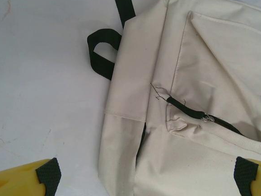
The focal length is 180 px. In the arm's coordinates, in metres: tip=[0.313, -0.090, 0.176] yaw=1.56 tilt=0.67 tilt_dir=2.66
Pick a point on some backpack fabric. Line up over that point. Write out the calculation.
Backpack fabric: at (215, 61)
Going straight down, the gripper lands at: (108, 141)
Offset right in the image ≈ 0.151 m
Offset up in the image ≈ 0.113 m
Image right, in the arm's axes = (cos(yaw), sin(yaw)) = (cos(1.56), sin(1.56)) = (0.011, 1.000)
Image up, in the arm's axes = (-sin(yaw), cos(yaw)) = (-1.000, 0.011)
Move = offset right × image right + offset up × image up = 0.151 × (0.011, 1.000) + 0.113 × (-1.000, 0.011) = (-0.111, 0.152) m
Goal = tip + move = (0.313, -0.090) + (-0.111, 0.152) = (0.202, 0.062) m
Distance to move = √((-0.111)² + 0.152²) = 0.188 m
Already lined up (within 0.02 m)? 0.188 ≥ 0.02, so no
